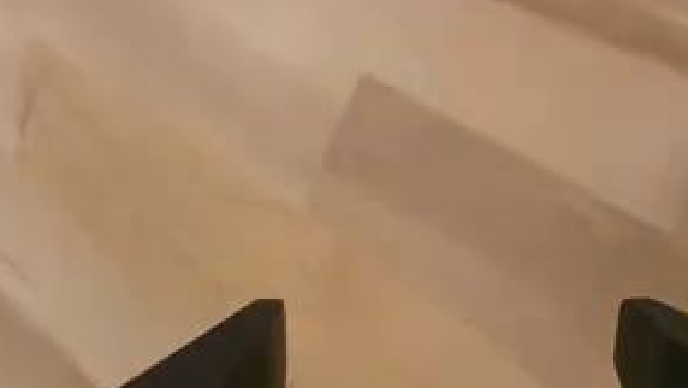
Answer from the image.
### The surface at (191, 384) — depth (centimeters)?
7.8 centimeters

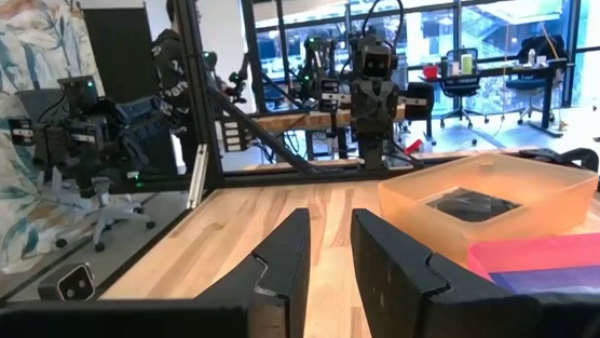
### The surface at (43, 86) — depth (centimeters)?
265.6 centimeters

